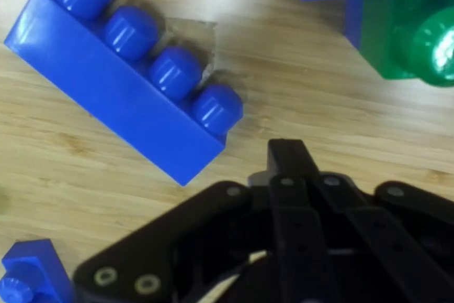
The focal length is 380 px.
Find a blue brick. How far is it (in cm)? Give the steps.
Position in the image: (86, 50)
Opposite edges: (92, 114), (158, 33)
Size in the image = √((158 − 92)² + (114 − 33)²) = 104 px
Real size ≈ 5.8 cm
Depth = focal length × real size ÷ size in the image = 380 × 5.8 ÷ 104 = 21.2 cm
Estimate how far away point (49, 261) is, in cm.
29.3
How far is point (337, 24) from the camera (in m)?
0.212
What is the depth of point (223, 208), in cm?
11.1
